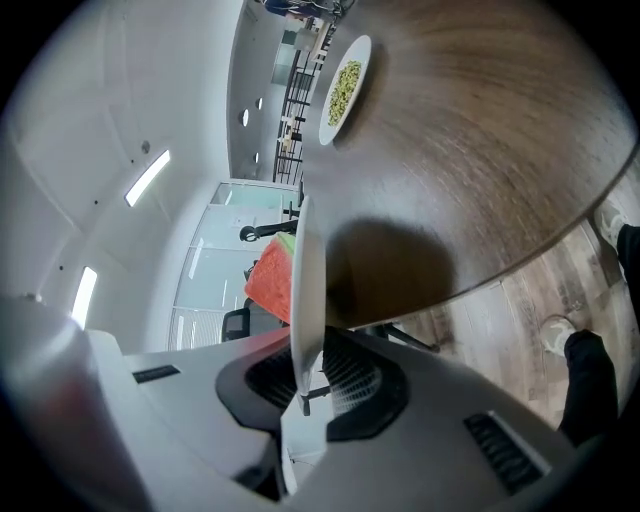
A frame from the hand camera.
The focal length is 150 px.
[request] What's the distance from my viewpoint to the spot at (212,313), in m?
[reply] 1.89
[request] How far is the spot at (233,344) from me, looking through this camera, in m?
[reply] 0.07
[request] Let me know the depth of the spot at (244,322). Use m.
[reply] 0.89
